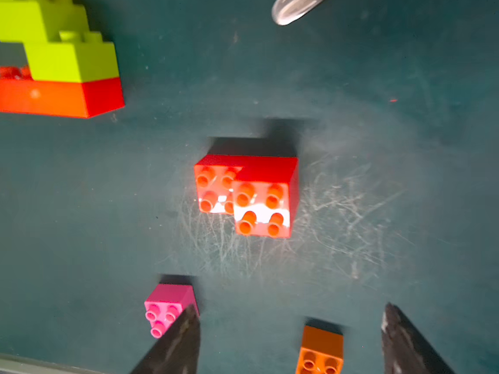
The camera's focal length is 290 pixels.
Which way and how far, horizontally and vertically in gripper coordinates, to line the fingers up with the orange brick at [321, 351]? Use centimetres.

right: 2.7, down: 12.7

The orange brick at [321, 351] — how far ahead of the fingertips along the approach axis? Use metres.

0.072

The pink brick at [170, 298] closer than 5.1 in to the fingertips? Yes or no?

no

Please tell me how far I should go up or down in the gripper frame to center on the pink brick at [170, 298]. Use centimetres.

down: 10.4

